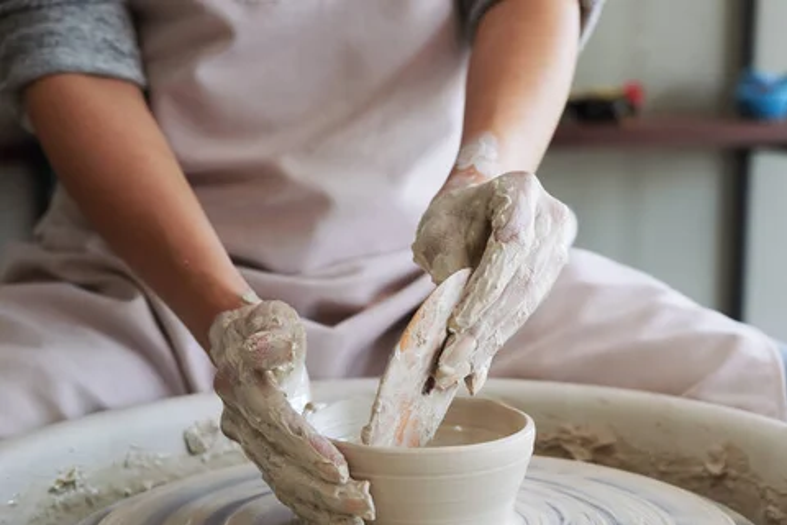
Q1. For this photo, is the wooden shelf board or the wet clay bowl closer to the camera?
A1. The wet clay bowl.

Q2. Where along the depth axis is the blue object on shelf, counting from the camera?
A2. 2.17 m.

